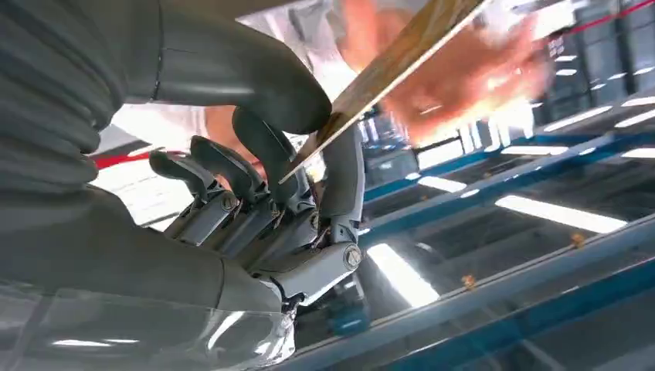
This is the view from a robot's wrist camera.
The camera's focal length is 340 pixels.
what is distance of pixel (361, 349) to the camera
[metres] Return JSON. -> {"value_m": 2.382}
